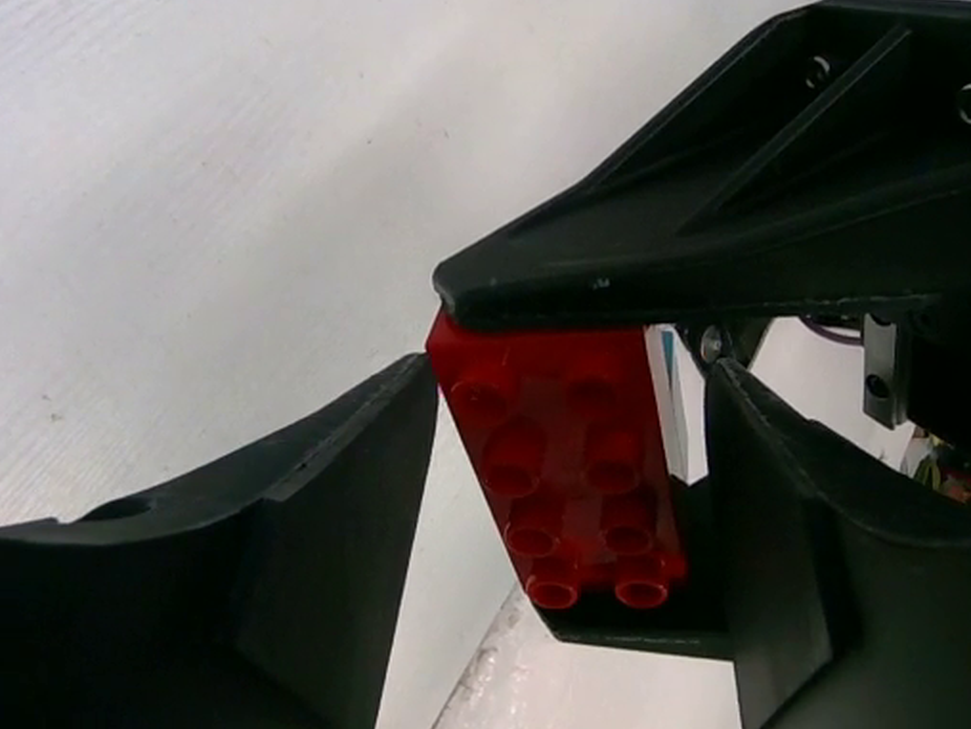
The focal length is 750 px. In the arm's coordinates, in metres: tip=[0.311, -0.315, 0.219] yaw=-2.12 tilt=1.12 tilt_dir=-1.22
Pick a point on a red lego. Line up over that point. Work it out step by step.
Red lego: pixel (559, 414)
Spot straight below the gripper: (162, 299)
Error right in the picture ≈ -0.029 m (measured in the arm's xy plane; from this camera angle, the point appears right of the landing spot)
Error up in the picture ≈ 0.002 m
Picture right, in the arm's axes = (cos(yaw), sin(yaw)) = (cos(-2.12), sin(-2.12)) = (-0.522, -0.853)
Picture up, in the arm's axes = (-sin(yaw), cos(yaw)) = (0.853, -0.522)
Move = error right · picture right + error up · picture up = -0.029 · (-0.522, -0.853) + 0.002 · (0.853, -0.522) = (0.017, 0.024) m
Target = tip + move = (0.311, -0.315) + (0.017, 0.024) = (0.328, -0.291) m
Length of the move = √(0.017² + 0.024²) = 0.029 m
Lined up before the move (within 0.02 m)? 0.029 ≥ 0.02, so no
